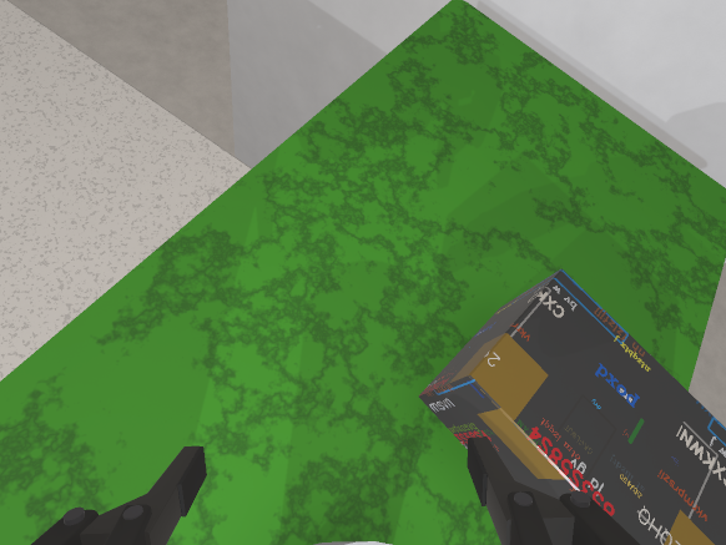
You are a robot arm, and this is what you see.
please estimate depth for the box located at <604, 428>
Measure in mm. 193
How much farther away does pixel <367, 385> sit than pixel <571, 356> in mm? 37
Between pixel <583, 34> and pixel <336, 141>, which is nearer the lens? pixel <336, 141>
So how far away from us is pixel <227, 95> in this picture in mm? 1451
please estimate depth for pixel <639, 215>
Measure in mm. 347
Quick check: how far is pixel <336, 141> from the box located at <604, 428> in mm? 234
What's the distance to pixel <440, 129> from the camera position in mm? 333
